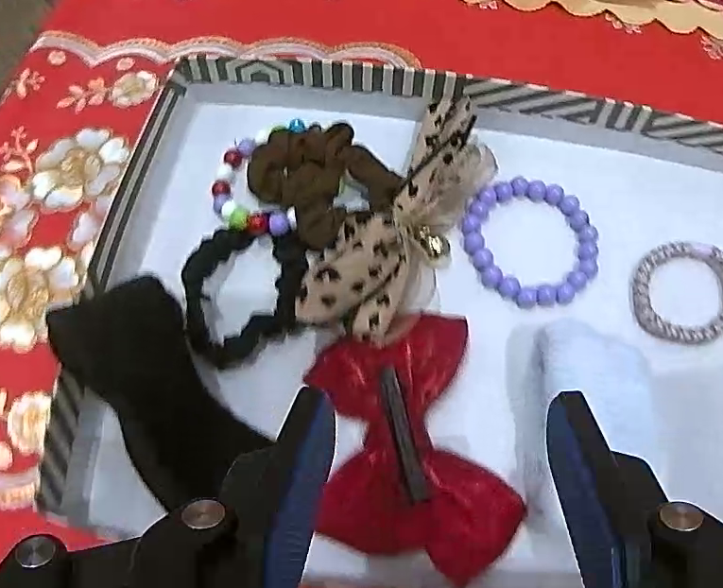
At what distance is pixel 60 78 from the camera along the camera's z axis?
0.318 metres

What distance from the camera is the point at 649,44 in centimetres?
33.6

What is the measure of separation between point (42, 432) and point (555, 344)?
0.227 metres

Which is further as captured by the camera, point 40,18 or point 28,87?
point 40,18

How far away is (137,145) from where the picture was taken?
0.824 feet

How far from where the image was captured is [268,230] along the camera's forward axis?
0.259 meters

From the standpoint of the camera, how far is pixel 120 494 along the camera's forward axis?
0.730 feet

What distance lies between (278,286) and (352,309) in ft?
0.142

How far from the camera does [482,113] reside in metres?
0.284

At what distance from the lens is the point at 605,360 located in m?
0.203

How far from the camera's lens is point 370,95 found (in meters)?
0.286

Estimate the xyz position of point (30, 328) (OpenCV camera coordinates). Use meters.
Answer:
(-0.165, 0.018, 0.256)

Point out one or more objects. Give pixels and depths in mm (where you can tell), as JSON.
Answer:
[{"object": "purple bead bracelet", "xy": [531, 244]}, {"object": "multicoloured bead bracelet", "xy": [243, 195]}, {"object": "red bow clip", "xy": [418, 455], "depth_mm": 211}, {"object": "leopard-print bow", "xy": [389, 237], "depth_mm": 215}, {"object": "silver braided bracelet", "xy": [687, 294]}, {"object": "black scrunchie", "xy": [233, 294], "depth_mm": 259}]

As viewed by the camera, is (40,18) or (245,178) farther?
(40,18)

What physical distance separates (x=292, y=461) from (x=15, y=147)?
0.297 m

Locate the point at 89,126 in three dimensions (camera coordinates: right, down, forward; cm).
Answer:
(-16.3, -9.5, 30.7)

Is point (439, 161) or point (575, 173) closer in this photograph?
point (439, 161)

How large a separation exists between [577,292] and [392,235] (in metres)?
0.100
